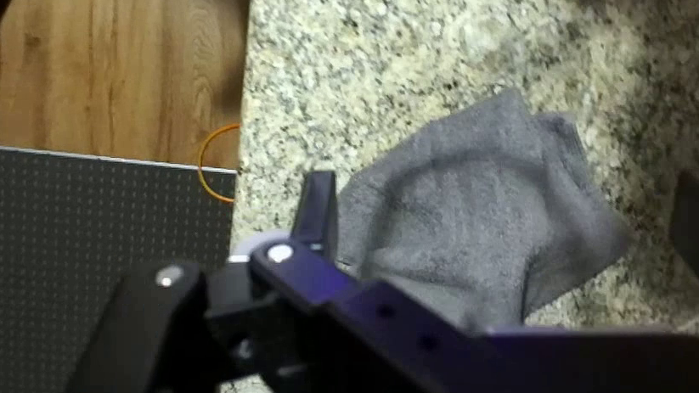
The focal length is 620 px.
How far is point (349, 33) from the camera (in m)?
0.598
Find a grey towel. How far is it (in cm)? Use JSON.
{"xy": [477, 214], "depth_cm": 57.8}
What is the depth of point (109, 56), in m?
1.448
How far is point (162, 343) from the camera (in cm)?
9.0
